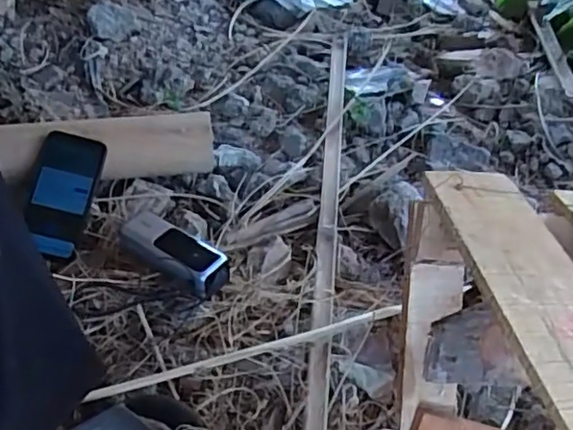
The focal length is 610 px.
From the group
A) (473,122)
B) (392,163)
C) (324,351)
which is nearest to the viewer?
(324,351)

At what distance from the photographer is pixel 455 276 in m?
0.49

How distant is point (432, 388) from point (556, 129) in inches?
28.40

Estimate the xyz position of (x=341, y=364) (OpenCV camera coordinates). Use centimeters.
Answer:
(6.4, 17.4, 70.5)

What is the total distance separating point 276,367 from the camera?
70.4 cm

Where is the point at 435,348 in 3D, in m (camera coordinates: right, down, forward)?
(0.120, 0.108, 0.489)

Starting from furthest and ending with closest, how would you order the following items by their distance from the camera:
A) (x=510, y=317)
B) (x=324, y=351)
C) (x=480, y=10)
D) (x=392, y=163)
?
(x=480, y=10) → (x=392, y=163) → (x=324, y=351) → (x=510, y=317)

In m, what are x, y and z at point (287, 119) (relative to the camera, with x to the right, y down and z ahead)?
(0.002, -0.164, 1.038)

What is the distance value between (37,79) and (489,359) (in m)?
0.95

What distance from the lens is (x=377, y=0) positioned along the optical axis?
4.692 feet

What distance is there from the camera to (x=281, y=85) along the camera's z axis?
1.10 m

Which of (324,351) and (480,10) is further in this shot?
(480,10)

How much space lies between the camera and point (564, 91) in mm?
1125

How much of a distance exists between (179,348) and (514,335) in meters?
0.46

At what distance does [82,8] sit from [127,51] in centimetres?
18.4

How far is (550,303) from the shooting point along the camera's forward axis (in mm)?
389

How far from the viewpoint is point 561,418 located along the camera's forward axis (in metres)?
0.33

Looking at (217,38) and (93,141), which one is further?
(217,38)

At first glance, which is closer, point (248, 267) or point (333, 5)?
point (248, 267)

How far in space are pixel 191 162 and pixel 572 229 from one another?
538 millimetres

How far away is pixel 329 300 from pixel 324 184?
241mm

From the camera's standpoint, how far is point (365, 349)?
0.73 meters

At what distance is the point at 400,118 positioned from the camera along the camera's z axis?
107.7cm
